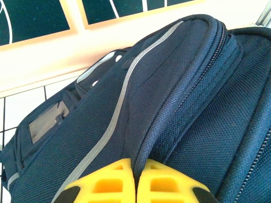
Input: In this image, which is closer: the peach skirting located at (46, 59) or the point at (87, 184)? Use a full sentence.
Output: Of the point at (87, 184) and the peach skirting located at (46, 59), the one nearer the lens is the point at (87, 184).
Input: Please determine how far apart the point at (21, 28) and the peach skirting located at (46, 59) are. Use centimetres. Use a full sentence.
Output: As the crow flies, the point at (21, 28) to the peach skirting located at (46, 59) is 8.9 centimetres.
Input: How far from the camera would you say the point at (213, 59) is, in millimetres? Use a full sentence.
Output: The depth of the point at (213, 59) is 99 millimetres.
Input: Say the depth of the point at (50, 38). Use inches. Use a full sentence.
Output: The camera sees the point at (50, 38) at a depth of 15.8 inches.
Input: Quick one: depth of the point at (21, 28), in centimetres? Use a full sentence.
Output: The depth of the point at (21, 28) is 36.4 centimetres.
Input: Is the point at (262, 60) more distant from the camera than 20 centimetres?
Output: No
